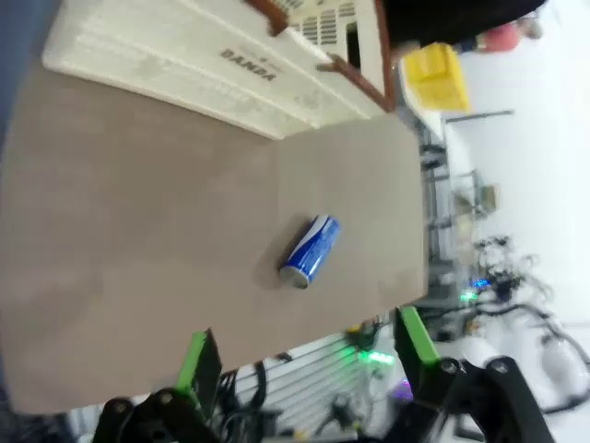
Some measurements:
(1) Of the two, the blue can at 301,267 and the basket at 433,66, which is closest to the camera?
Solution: blue can
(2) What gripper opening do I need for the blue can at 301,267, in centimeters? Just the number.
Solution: 5.0
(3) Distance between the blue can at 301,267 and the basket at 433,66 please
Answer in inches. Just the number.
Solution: 39.1
